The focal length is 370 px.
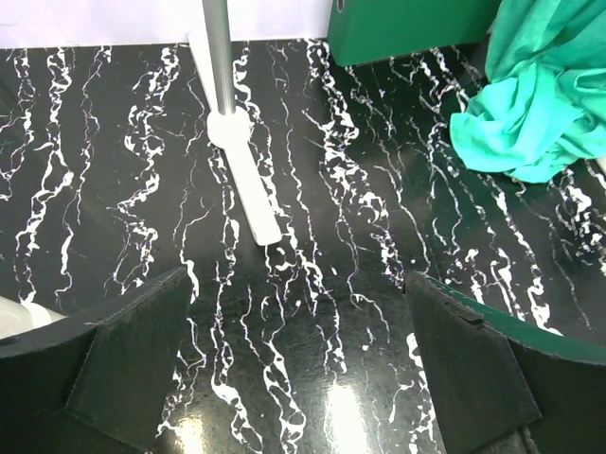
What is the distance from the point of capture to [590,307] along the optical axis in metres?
0.46

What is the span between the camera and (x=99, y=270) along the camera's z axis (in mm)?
422

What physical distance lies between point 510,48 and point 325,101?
0.29m

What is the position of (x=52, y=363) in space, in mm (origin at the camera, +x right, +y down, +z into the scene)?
(-50, 27, 73)

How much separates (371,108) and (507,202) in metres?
0.24

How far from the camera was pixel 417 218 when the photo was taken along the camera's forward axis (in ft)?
1.61

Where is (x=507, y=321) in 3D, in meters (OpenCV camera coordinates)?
(0.052, 0.023, 0.094)

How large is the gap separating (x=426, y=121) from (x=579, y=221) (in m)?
0.26

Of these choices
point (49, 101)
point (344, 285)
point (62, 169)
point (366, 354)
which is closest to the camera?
point (366, 354)

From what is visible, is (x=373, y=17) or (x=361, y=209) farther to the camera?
(x=373, y=17)

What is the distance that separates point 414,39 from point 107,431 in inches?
26.29

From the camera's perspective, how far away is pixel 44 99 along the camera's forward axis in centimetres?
51.6

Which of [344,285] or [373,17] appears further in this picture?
[373,17]

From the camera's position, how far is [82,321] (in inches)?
3.68

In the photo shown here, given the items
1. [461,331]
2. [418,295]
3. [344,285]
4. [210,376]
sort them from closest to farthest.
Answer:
1. [461,331]
2. [418,295]
3. [210,376]
4. [344,285]

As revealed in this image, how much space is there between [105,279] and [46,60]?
372 mm

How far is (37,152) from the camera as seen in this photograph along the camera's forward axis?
18.86 inches

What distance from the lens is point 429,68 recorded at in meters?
0.62

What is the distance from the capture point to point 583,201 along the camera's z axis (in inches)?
20.85

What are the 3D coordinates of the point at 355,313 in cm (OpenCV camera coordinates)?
(6.0, 9.7, 43.0)

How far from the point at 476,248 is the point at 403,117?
0.741ft

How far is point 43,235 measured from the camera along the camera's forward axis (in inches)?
17.06

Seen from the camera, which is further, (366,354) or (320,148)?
(320,148)
